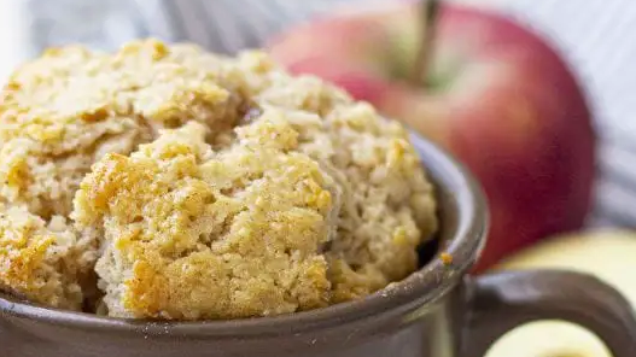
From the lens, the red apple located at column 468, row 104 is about 19 inches away.
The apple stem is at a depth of 20 inches.
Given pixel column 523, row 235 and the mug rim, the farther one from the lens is pixel column 523, row 235.
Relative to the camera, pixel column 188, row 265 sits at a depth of 14 inches.
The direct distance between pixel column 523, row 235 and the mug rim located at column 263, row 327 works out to 6 inches.
